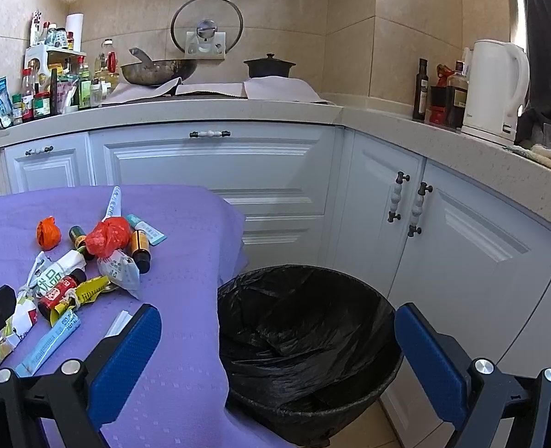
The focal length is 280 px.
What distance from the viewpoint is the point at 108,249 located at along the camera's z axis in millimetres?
269

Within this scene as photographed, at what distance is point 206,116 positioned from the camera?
0.74 m

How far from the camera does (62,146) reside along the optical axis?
675mm

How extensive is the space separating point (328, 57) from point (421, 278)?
1113 mm

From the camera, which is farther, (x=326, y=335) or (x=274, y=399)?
(x=326, y=335)

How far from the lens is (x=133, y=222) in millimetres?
376

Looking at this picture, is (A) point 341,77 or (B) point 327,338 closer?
(B) point 327,338

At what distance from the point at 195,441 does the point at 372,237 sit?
0.67m

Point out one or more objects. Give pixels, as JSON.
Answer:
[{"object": "white sachet", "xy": [120, 323]}]

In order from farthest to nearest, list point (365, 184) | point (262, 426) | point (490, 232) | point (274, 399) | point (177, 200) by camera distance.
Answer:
point (365, 184) > point (177, 200) > point (490, 232) > point (274, 399) > point (262, 426)

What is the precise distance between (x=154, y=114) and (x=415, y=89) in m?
0.89

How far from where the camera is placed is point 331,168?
2.935 feet

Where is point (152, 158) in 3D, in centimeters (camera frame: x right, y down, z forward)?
(-36.6, -19.5, 77.3)

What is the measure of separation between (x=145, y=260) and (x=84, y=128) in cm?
65.6

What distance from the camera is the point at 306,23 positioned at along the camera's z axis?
111.8cm

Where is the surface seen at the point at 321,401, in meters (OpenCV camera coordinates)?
(0.064, 0.248, 0.337)

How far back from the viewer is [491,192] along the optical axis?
341 mm

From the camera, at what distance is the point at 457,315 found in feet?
1.36
